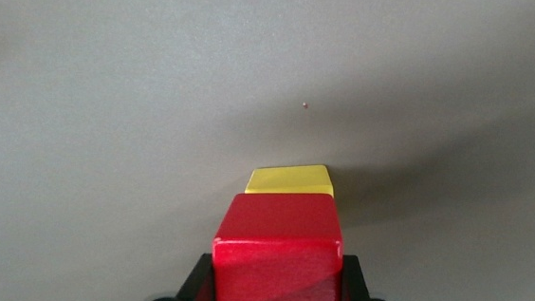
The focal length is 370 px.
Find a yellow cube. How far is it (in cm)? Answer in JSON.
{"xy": [288, 178], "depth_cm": 22.6}
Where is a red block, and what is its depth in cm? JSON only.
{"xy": [277, 268], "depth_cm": 14.4}
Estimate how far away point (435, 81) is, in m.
0.245
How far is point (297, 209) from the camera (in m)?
0.173
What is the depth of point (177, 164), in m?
0.250
